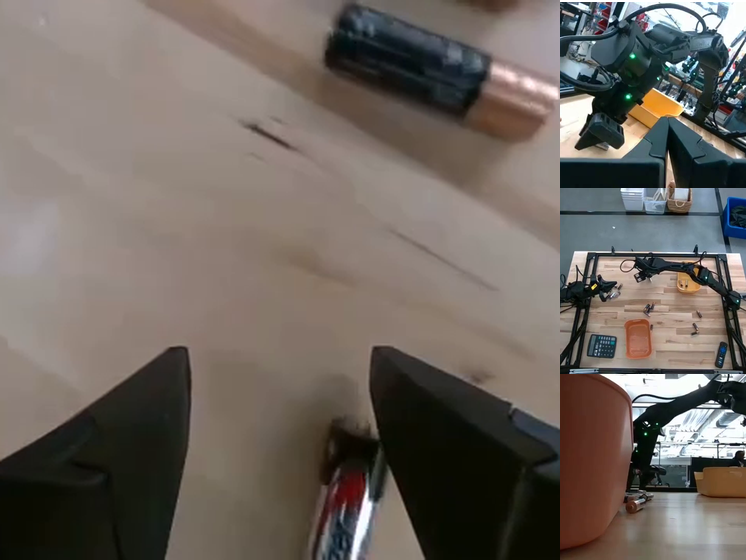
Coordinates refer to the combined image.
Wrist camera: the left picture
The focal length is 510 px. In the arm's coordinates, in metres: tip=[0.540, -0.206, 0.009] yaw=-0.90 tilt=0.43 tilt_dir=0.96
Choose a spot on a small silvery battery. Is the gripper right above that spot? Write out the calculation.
Small silvery battery: pixel (345, 497)
Spot straight below the gripper: (292, 360)
Error right in the picture: about 0.013 m
Error up in the picture: about -0.031 m
Picture right, in the arm's axes = (cos(yaw), sin(yaw)) = (cos(-0.90), sin(-0.90)) = (0.622, -0.783)
Picture up, in the arm's axes = (-sin(yaw), cos(yaw)) = (0.783, 0.622)
Move = error right * picture right + error up * picture up = 0.013 * (0.622, -0.783) + (-0.031) * (0.783, 0.622) = (-0.016, -0.029) m
Target = tip + move = (0.540, -0.206) + (-0.016, -0.029) = (0.524, -0.235) m
Distance to move = sqrt((-0.016)^2 + (-0.029)^2) = 0.033 m
Lined up (within 0.02 m)? 0.033 >= 0.02, so no
